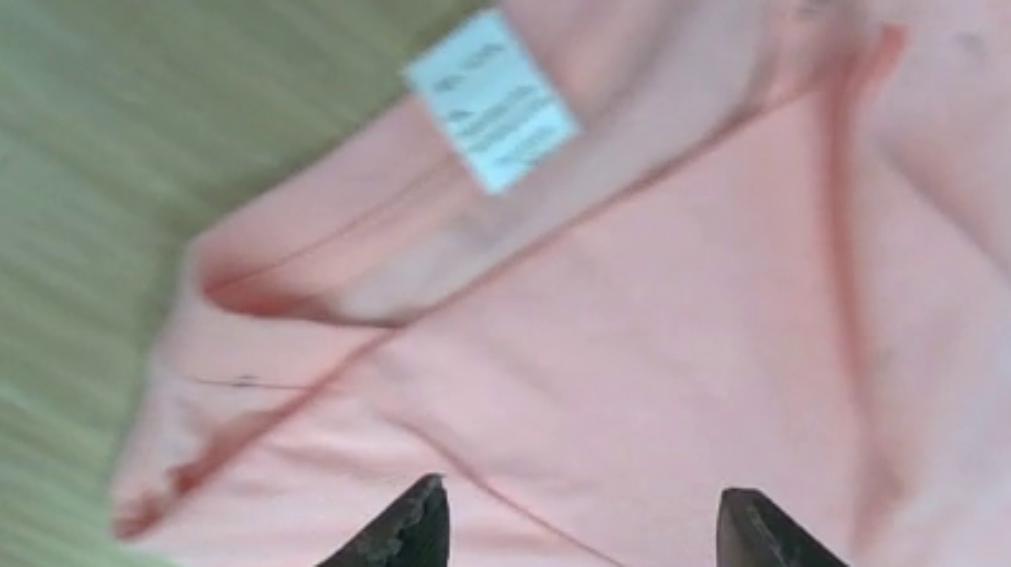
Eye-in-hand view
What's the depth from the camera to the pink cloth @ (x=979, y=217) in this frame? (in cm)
27.8
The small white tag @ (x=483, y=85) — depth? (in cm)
22.4
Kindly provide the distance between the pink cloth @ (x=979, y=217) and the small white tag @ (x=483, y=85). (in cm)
14.3
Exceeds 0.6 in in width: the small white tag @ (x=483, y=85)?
Yes.
